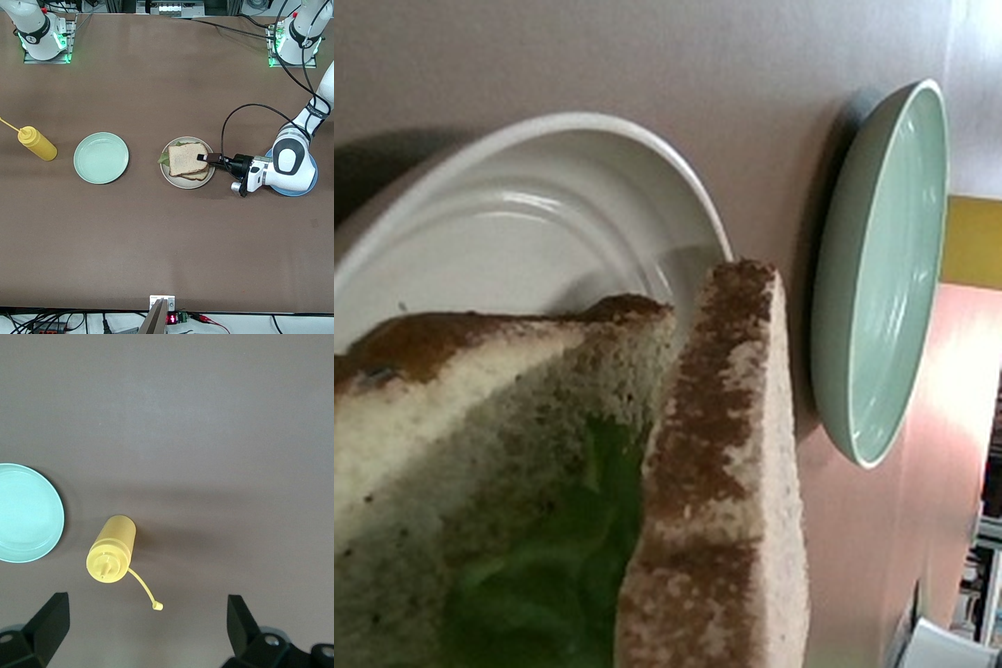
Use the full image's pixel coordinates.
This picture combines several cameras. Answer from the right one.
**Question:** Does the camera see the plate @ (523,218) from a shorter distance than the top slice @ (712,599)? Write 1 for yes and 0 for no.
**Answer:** 0

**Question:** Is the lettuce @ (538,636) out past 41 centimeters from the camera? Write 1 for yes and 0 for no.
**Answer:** 0

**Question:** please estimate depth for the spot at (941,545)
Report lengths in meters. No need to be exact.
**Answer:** 1.07 meters.

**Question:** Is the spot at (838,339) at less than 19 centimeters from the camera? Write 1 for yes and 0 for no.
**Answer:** 0

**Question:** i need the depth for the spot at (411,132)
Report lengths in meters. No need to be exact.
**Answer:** 0.18 meters.

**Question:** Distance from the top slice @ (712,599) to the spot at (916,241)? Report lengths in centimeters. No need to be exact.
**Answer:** 46 centimeters.

